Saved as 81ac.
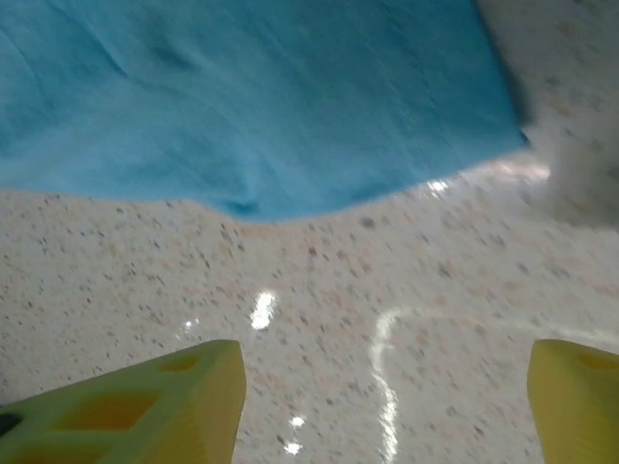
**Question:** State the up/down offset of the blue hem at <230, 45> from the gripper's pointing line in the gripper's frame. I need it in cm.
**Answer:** Up by 5cm

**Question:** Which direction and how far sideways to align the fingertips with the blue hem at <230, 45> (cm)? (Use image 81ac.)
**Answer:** Left by 4cm

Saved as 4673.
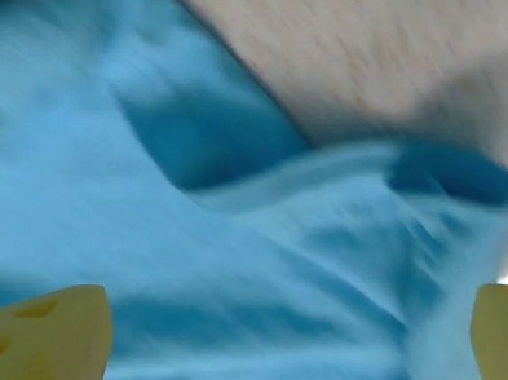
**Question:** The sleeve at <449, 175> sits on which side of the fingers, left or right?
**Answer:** Right

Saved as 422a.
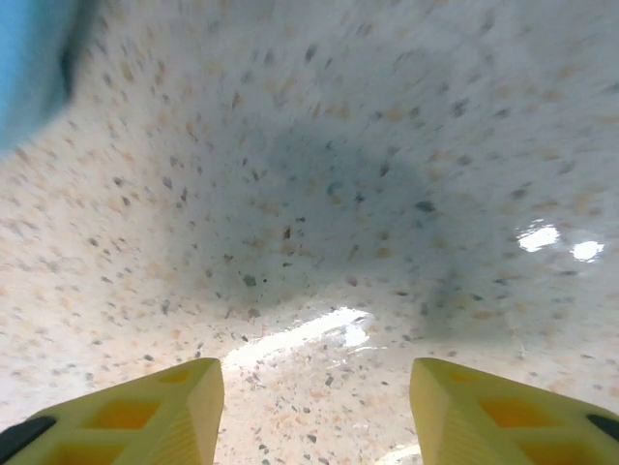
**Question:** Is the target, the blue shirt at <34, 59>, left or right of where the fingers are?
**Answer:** Left

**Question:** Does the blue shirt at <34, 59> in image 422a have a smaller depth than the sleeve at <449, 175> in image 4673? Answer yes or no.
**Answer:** Yes

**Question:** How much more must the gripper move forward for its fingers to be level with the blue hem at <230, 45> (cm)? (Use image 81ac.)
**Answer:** 4cm

